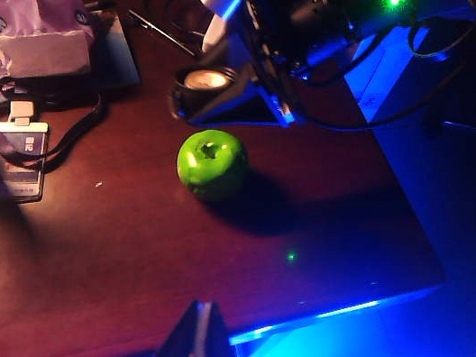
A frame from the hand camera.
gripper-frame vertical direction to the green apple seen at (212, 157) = down
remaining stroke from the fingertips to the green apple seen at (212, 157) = 0.32 meters
